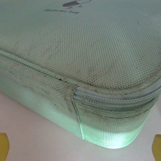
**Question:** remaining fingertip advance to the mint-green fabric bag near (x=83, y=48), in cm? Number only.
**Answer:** 4.9

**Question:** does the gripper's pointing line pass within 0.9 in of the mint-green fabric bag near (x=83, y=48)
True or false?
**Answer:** false

